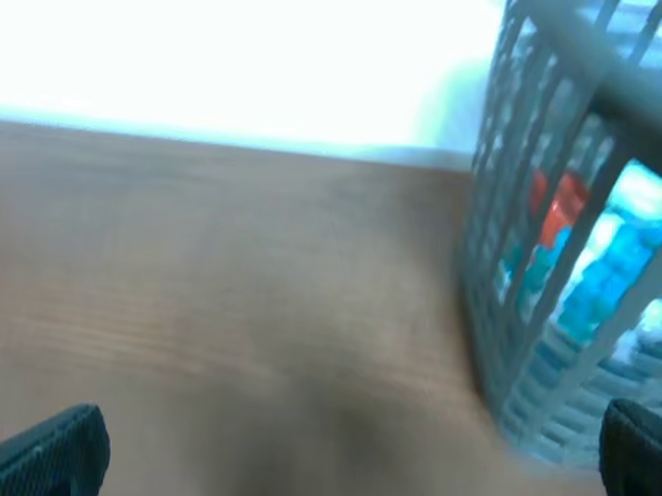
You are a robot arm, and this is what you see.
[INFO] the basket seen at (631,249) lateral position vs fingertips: 11.8 cm to the right
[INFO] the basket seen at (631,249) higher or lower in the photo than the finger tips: higher
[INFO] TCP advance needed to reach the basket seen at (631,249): 10.0 cm
